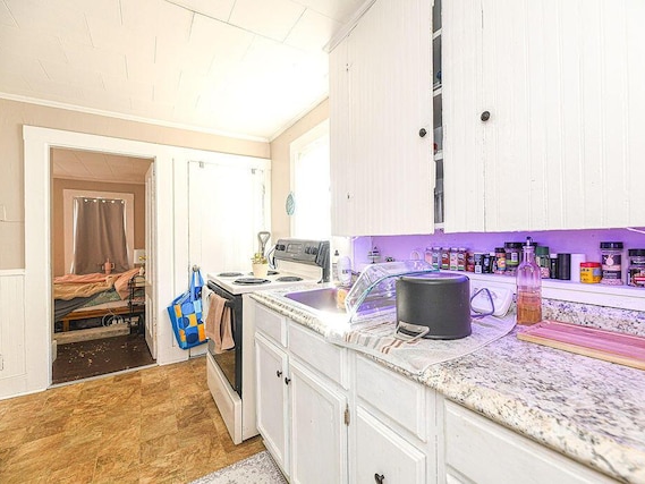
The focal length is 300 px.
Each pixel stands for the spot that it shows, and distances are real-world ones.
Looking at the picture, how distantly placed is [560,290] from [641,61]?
670mm

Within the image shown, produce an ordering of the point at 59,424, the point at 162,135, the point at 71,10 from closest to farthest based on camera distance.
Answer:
the point at 71,10, the point at 59,424, the point at 162,135

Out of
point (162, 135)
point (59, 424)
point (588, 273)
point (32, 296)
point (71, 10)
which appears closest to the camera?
point (588, 273)

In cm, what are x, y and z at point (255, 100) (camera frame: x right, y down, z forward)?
(-56, -120, 260)

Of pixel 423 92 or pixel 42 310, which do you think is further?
pixel 42 310

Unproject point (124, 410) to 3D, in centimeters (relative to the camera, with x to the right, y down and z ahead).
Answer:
(-141, 121, 226)

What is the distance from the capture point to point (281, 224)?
3323mm

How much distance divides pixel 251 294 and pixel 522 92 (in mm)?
1615

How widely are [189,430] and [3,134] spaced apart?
272cm

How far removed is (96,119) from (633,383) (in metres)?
3.76

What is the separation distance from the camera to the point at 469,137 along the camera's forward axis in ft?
3.35

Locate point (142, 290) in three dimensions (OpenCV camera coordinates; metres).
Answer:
(-2.53, 0.69, 4.44)

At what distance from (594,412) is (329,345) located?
2.43ft

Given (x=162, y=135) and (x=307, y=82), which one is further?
(x=162, y=135)

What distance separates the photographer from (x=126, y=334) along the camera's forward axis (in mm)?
4038

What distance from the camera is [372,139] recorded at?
4.81 ft

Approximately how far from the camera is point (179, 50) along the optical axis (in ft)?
6.32

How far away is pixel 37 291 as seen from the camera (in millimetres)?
2640

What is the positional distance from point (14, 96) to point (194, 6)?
2093 mm

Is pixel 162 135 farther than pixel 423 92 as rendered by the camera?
Yes

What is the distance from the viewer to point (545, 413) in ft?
1.64

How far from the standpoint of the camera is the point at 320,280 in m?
2.19

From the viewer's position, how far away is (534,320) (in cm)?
98
